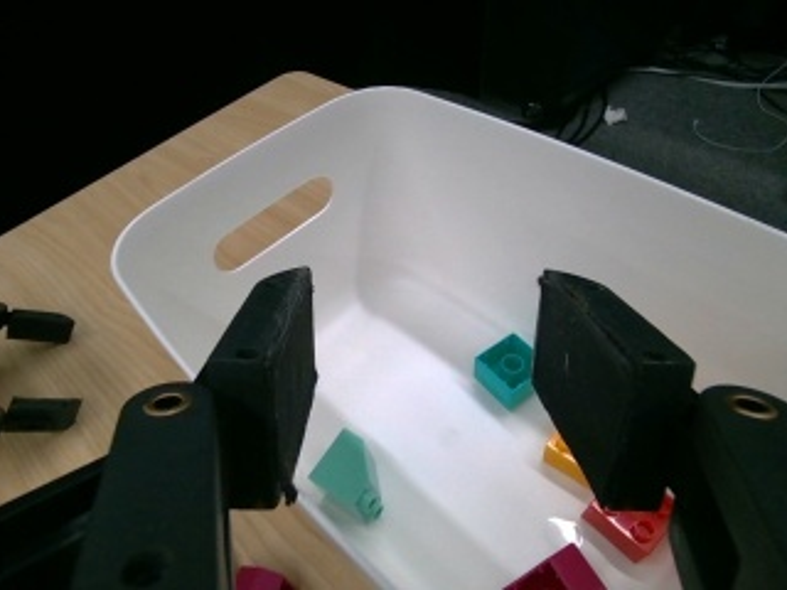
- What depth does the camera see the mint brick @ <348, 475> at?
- 28.7 centimeters
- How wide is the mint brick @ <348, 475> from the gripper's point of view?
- 3.9 centimeters
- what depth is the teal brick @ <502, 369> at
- 30.4 centimeters
